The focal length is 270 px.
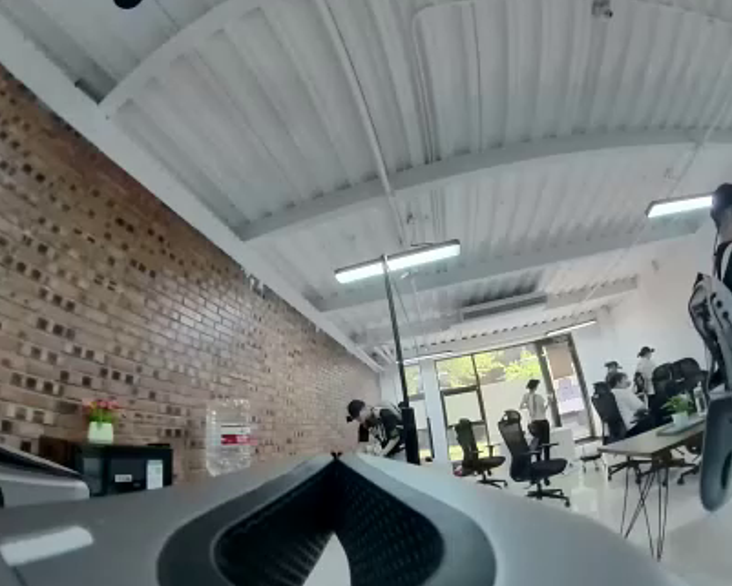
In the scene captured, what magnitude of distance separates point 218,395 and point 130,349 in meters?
0.575

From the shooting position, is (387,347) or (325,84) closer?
(325,84)

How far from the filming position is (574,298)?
3750mm

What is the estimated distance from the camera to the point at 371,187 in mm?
1843

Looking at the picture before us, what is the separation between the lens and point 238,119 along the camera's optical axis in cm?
134.2

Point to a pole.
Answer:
(398, 351)

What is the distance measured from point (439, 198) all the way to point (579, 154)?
104.5cm

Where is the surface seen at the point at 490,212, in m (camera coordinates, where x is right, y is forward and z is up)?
(1.068, 2.276, 0.701)

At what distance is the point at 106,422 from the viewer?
0.666 m

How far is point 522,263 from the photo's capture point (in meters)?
2.810

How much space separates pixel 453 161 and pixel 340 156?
2.417 ft

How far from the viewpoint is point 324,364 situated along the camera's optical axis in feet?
9.439

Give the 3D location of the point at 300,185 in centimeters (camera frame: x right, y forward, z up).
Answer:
(-44.7, 184.2, 75.6)

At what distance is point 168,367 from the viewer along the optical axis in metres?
1.091

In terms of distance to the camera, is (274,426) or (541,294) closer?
(274,426)

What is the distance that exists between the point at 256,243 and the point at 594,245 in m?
3.428

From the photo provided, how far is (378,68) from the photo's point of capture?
123.2 centimetres

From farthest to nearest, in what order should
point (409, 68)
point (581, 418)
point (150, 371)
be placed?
1. point (581, 418)
2. point (409, 68)
3. point (150, 371)
